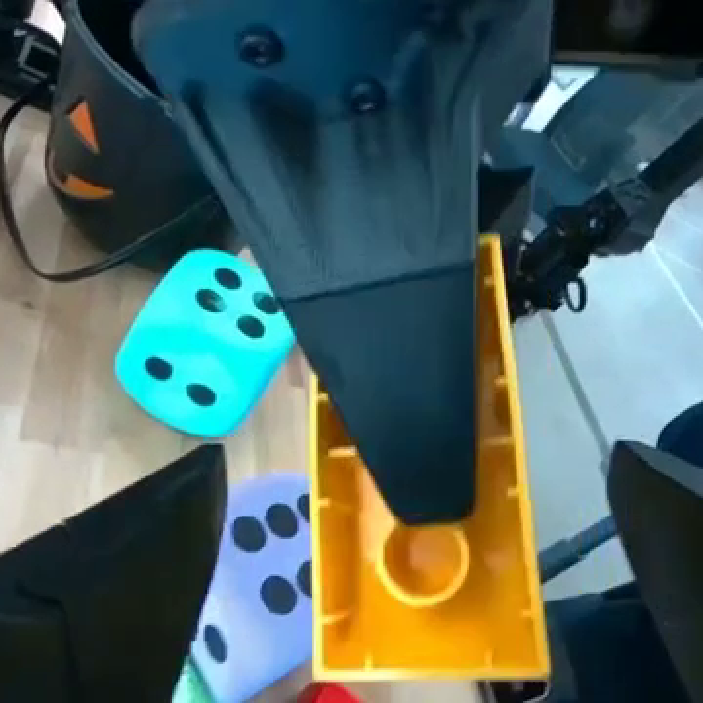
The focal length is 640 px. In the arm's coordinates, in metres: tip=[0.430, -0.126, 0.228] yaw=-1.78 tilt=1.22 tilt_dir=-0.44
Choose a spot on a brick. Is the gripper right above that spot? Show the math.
Brick: pixel (422, 528)
Spot straight below the gripper: (423, 467)
Offset right in the image ~ -0.004 m
Offset up in the image ~ -0.015 m
Image right, in the arm's axes = (cos(yaw), sin(yaw)) = (cos(-1.78), sin(-1.78)) = (-0.208, -0.978)
Image up, in the arm's axes = (-sin(yaw), cos(yaw)) = (0.978, -0.208)
Move = offset right * image right + offset up * image up = -0.004 * (-0.208, -0.978) + (-0.015) * (0.978, -0.208) = (-0.014, 0.007) m
New position = tip + move = (0.430, -0.126) + (-0.014, 0.007) = (0.416, -0.119) m
Distance to move = sqrt((-0.014)**2 + 0.007**2) = 0.016 m
Lined up (within 0.02 m)? 0.016 < 0.02, so yes
